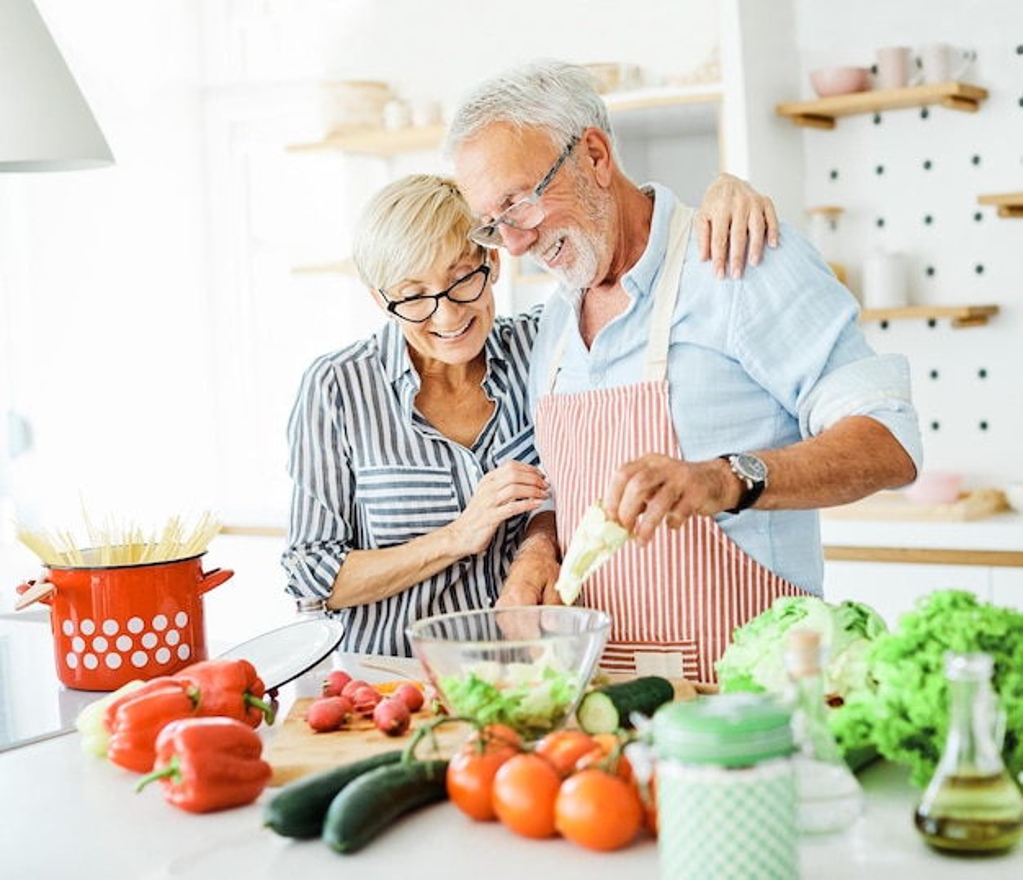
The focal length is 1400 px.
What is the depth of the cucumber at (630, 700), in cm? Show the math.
Endpoints: (577, 718), (674, 689)
True size ≈ 11.5 cm
Apparent size = √((674 − 577)² + (718 − 689)²) = 101 px
Depth = focal length × true size ÷ apparent size = 1400 × 11.5 ÷ 101 = 159.4 cm
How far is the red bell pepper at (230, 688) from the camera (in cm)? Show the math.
Endpoints: (175, 678), (261, 678)
True size ≈ 10.7 cm
Apparent size = 261 − 175 = 86 px
Depth = focal length × true size ÷ apparent size = 1400 × 10.7 ÷ 86 = 174.2 cm
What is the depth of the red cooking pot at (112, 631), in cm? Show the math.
Endpoints: (17, 591), (233, 573)
True size ≈ 30.9 cm
Apparent size = √((233 − 17)² + (591 − 573)²) = 217 px
Depth = focal length × true size ÷ apparent size = 1400 × 30.9 ÷ 217 = 199.4 cm
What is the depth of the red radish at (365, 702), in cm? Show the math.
Endpoints: (374, 686), (357, 713)
True size ≈ 4.1 cm
Apparent size = √((374 − 357)² + (713 − 686)²) = 32 px
Depth = focal length × true size ÷ apparent size = 1400 × 4.1 ÷ 32 = 179.4 cm
